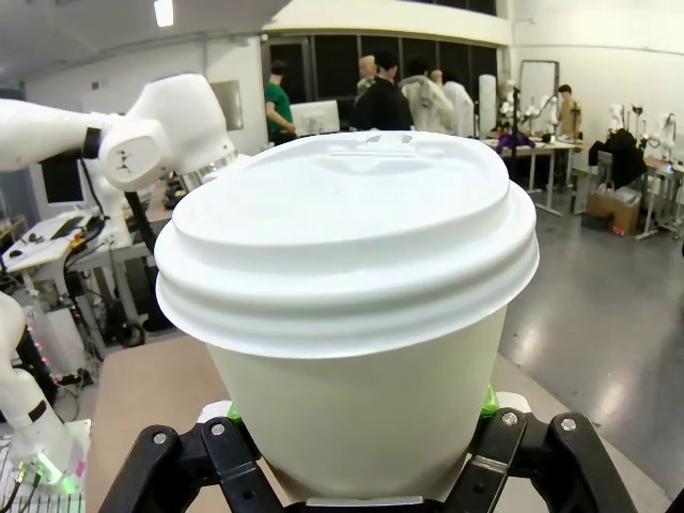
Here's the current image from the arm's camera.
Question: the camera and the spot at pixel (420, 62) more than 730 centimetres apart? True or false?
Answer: false

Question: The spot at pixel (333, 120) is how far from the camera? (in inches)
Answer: 198.4

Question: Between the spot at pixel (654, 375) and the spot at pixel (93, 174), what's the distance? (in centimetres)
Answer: 341.3

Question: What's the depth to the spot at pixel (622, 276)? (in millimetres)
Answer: 2816

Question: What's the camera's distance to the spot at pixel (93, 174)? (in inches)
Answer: 69.8

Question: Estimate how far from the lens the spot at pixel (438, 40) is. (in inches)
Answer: 247.3

